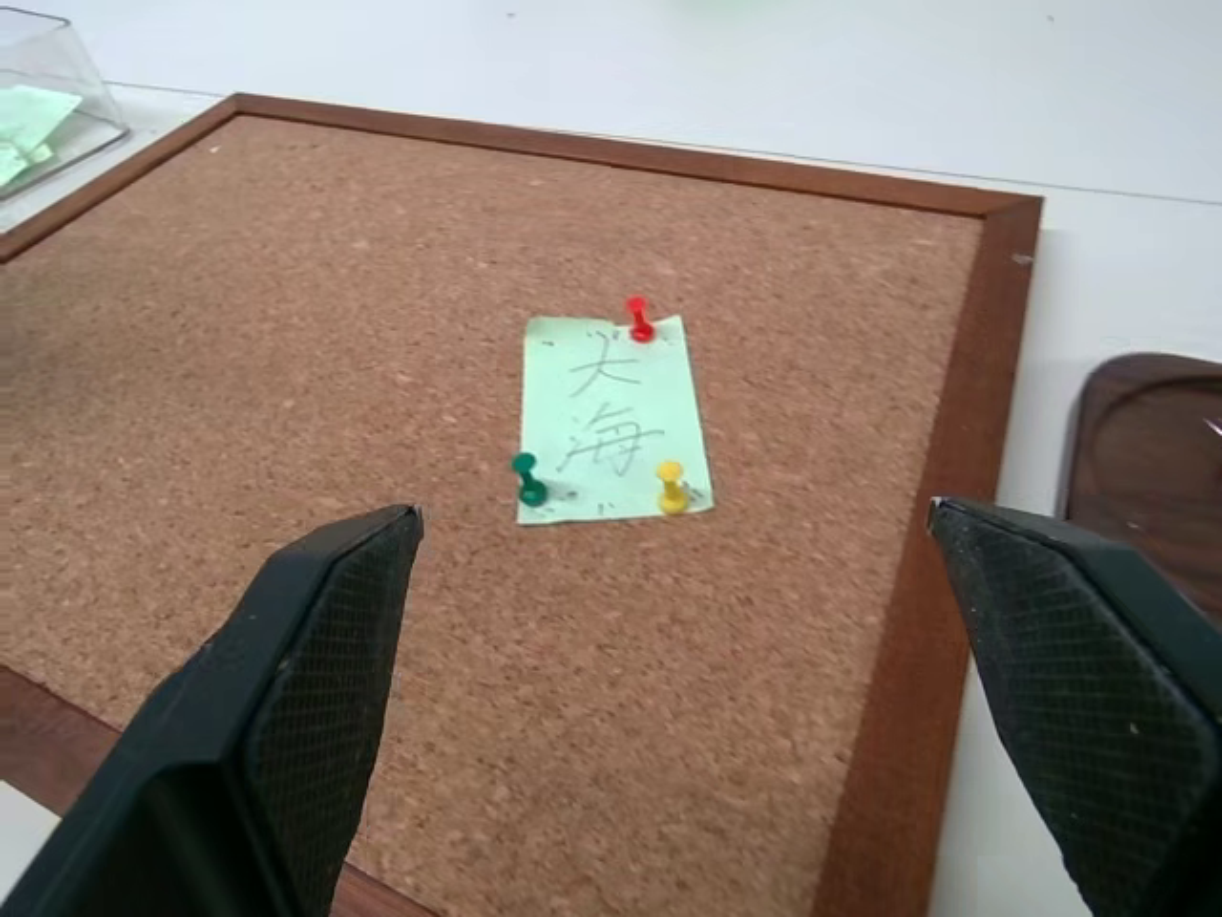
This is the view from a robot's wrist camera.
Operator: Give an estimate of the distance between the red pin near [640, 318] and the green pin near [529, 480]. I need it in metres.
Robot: 0.069 metres
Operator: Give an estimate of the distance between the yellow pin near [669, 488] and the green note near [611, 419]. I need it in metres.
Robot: 0.037 metres
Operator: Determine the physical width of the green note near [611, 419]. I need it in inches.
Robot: 2.0 inches
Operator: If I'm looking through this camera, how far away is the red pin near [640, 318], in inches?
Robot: 9.1 inches
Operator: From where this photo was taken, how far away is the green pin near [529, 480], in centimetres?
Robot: 19.3 centimetres
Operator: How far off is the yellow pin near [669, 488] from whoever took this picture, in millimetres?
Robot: 183 millimetres
